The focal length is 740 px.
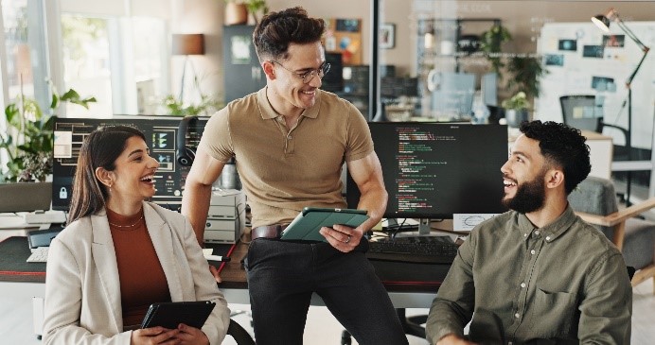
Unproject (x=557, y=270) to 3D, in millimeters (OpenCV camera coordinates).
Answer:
(702, 300, 2256)

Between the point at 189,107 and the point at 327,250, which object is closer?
the point at 327,250

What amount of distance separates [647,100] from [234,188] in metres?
4.39

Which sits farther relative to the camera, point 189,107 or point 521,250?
point 189,107

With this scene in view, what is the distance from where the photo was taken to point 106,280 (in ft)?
7.39

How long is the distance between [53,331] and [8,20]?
133 inches

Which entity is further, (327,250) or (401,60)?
(401,60)

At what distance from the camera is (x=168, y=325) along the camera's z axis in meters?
2.23

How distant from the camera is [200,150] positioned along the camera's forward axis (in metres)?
2.73

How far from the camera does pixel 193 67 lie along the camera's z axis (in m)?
7.44

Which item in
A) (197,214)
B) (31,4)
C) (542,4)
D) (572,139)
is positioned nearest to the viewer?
(572,139)

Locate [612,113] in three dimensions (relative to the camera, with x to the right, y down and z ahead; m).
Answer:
(2.49, -0.51, 6.46)

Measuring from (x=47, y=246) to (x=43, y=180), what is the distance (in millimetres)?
806

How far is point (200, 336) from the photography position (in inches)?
91.1

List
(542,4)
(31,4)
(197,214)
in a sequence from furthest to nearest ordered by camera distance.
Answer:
1. (542,4)
2. (31,4)
3. (197,214)

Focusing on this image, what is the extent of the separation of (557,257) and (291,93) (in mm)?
1030

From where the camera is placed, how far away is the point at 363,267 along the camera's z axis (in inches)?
101

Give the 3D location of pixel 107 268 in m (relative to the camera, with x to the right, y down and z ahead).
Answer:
(-0.67, 0.29, 2.26)

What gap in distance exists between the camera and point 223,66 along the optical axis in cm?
730

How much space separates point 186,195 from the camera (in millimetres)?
2746

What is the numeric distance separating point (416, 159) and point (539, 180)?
82cm

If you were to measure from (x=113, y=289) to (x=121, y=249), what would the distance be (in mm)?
151

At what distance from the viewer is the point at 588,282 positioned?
219 cm
